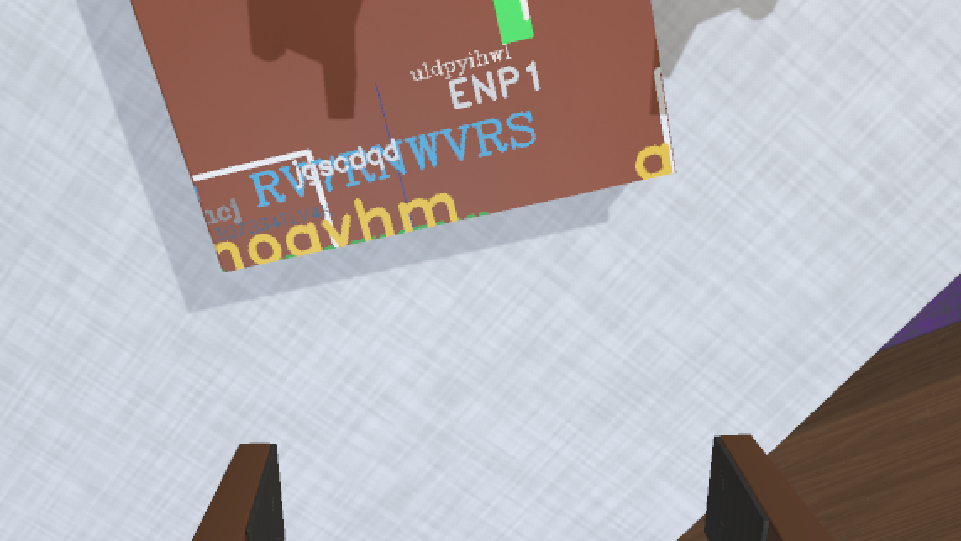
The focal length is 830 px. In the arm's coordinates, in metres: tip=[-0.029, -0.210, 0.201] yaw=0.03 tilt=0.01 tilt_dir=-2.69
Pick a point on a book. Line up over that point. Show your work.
Book: at (385, 17)
Where the gripper would land: (468, 239)
Offset right in the picture ≈ -0.022 m
Offset up in the picture ≈ 0.069 m
Picture right, in the arm's axes = (cos(yaw), sin(yaw)) = (cos(0.03), sin(0.03)) = (1.000, 0.030)
Picture up, in the arm's axes = (-sin(yaw), cos(yaw)) = (-0.030, 1.000)
Move = offset right × picture right + offset up × picture up = -0.022 × (1.000, 0.030) + 0.069 × (-0.030, 1.000) = (-0.024, 0.068) m
Target = tip + move = (-0.029, -0.210) + (-0.024, 0.068) = (-0.053, -0.142) m
Length of the move = √((-0.024)² + 0.068²) = 0.072 m
Lined up already (within 0.02 m)? 0.072 ≥ 0.02, so no
